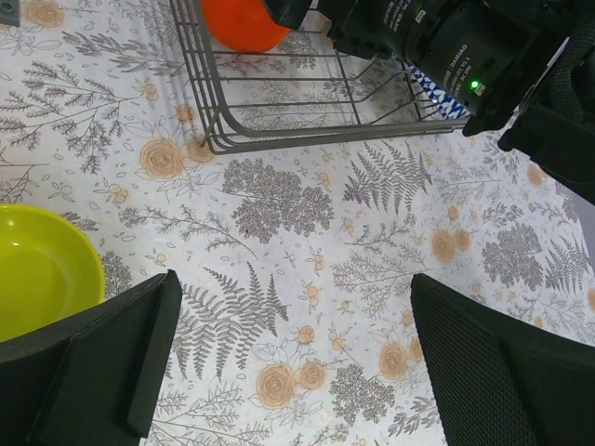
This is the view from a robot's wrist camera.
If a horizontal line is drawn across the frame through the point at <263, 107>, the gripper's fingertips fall below it.
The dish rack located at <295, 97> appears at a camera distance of 46.5 cm.
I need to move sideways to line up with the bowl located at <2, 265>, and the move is 21.2 cm left.
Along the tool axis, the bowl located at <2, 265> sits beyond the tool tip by 8.1 cm.
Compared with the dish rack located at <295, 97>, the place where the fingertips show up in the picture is lower.
